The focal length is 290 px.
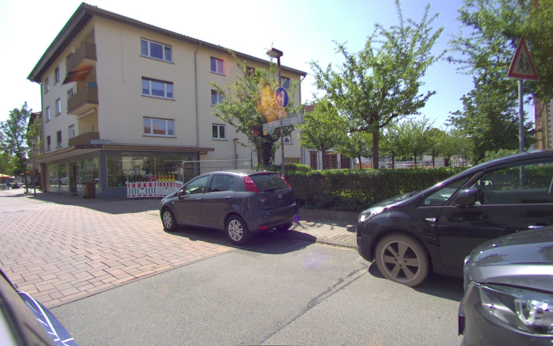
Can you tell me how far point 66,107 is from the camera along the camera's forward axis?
24260mm

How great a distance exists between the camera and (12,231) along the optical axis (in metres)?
8.03

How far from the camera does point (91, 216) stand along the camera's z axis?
34.6 ft

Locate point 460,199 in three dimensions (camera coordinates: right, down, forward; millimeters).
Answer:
(2098, 295, 3206)

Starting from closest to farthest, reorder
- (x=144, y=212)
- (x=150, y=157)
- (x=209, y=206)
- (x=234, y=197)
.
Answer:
(x=234, y=197)
(x=209, y=206)
(x=144, y=212)
(x=150, y=157)

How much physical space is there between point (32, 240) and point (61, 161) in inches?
912

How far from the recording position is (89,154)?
2047 centimetres

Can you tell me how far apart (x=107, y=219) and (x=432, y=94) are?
33.4 ft

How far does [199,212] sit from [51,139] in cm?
2930

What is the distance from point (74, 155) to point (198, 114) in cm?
1026

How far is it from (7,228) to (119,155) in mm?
11969

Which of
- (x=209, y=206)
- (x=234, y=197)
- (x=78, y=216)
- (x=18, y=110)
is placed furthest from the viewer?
(x=18, y=110)

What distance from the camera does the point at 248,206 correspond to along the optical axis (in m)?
5.47

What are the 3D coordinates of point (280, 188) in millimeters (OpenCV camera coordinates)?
(172, 336, 5958)

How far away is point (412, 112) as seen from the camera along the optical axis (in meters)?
6.68

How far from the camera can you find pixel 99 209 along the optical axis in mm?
12860

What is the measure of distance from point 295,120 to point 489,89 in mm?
4600

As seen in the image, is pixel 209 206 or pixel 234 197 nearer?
pixel 234 197

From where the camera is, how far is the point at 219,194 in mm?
5957

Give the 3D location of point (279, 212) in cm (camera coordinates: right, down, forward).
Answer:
(15, 82, 600)

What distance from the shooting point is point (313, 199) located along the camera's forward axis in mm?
8578

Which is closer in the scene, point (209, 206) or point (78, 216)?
point (209, 206)

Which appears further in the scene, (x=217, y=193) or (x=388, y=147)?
(x=388, y=147)
